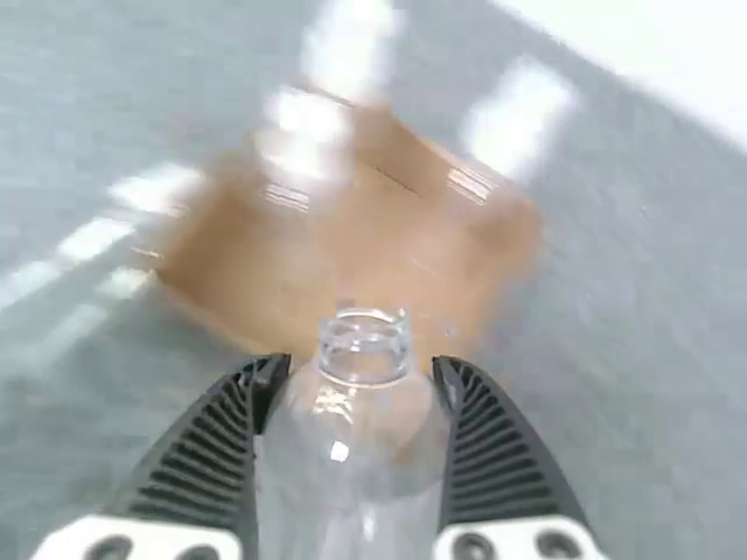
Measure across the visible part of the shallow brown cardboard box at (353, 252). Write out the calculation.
Real size ≈ 20.9 cm
Edges: (213, 168), (480, 329)
Size in the image = √((480 - 213)² + (329 - 168)²) = 312 px
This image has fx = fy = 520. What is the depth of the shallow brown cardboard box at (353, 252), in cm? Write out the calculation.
Depth = focal length · real size / size in the image = 520 · 20.9 / 312 = 34.8 cm
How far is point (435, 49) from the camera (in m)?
0.453
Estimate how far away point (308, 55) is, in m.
0.418
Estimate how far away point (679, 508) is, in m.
0.328
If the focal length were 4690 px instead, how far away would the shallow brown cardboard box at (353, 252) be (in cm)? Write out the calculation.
Depth = focal length · real size / size in the image = 4690 · 20.9 / 312 = 314.2 cm
